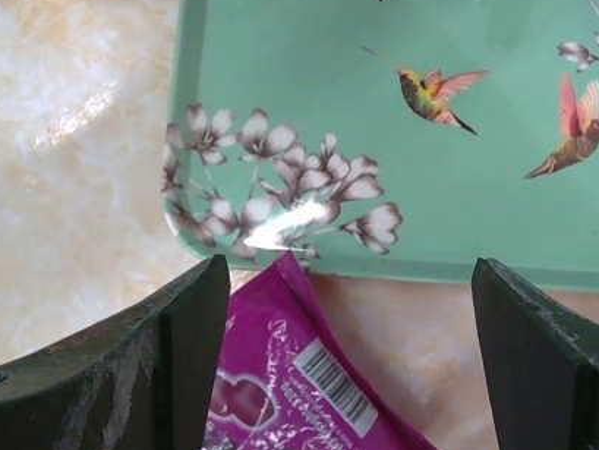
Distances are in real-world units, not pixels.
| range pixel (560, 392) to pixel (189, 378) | 7.0 centimeters |
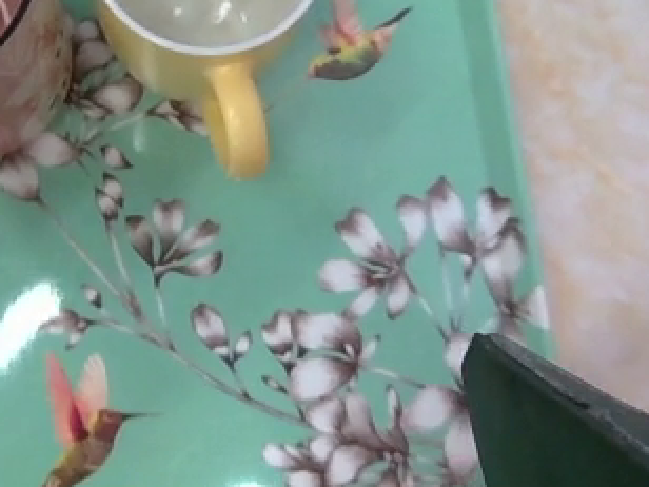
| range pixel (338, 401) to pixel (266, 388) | 3.3 centimeters |
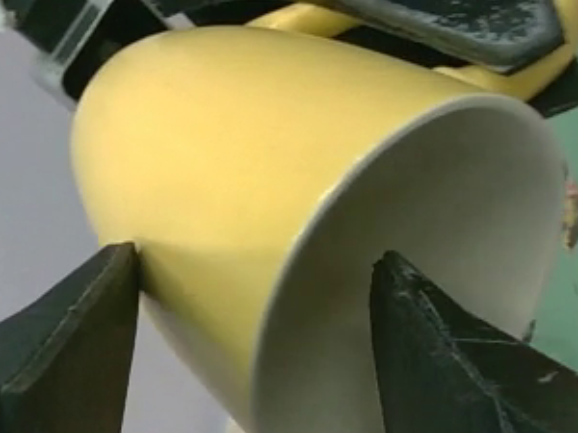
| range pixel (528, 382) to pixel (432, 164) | 8.1 centimeters |
